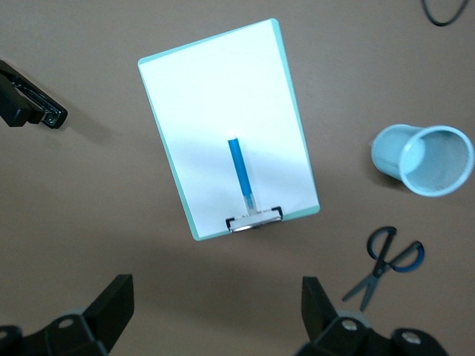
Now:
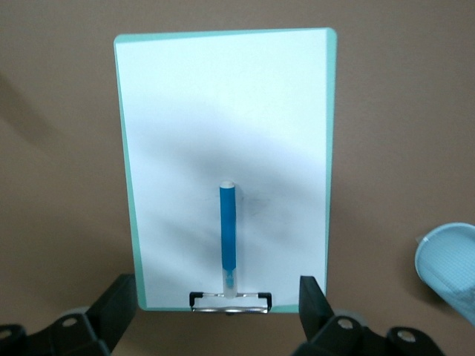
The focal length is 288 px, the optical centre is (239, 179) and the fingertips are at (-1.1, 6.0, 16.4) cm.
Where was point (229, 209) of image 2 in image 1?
[237, 154]
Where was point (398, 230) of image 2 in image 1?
[355, 140]
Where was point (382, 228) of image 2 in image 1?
[343, 142]
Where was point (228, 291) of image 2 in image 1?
[251, 211]
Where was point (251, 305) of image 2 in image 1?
[269, 218]
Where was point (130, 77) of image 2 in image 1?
[153, 84]
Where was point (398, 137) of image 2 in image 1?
[336, 77]
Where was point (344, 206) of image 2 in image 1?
[313, 133]
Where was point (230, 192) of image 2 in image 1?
[235, 142]
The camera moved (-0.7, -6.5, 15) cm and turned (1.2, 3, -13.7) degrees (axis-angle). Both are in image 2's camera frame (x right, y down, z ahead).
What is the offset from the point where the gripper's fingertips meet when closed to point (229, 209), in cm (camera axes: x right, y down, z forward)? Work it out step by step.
Same point in image 1: (237, 154)
Lens distortion: small
With the camera's turn undone = (237, 154) rotated by (-1.2, -3, 13.7) degrees = (227, 158)
Disparity in y = 158 - 209 = -51 px
Pixels from centre = 158 - 179 = -21 px
Depth = (focal length * move down - pixels from centre * move ahead) / disparity = (288 * (-6.5) - (-21) * 15) / (-51) = (-1872 - (-315)) / (-51) = -1557 / (-51) = 30.5 cm
Right of the camera = (x - centre x) * depth / focal length = (229 - 239) * 30.5 / 288 = -1.1 cm
Down from the camera = (y - centre y) * depth / focal length = (209 - 179) * 30.5 / 288 = 3.2 cm
Offset = (right, down, depth) - fingertips = (-1.1, 3.2, 30.5) - (-1.1, 6.0, 16.4) = (0.0, -2.8, 14.1) cm
Is that point where the fingertips would close? no
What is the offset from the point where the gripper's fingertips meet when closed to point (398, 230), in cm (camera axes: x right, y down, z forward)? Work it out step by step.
Same point in image 1: (355, 140)
Lens distortion: small
With the camera's turn undone = (355, 140) rotated by (-1.2, -3, 13.7) degrees = (343, 173)
Disparity in y = 173 - 230 = -57 px
Pixels from centre = 173 - 179 = -6 px
Depth = (focal length * move down - pixels from centre * move ahead) / disparity = (288 * (-6.5) - (-6) * 15) / (-57) = (-1872 - (-90)) / (-57) = -1782 / (-57) = 31.3 cm
Right of the camera: about 17.6 cm
Down from the camera: about 5.6 cm
Offset = (right, down, depth) - fingertips = (17.6, 5.6, 31.3) - (-1.1, 6.0, 16.4) = (18.7, -0.4, 14.9) cm
Is that point where the fingertips would close? no
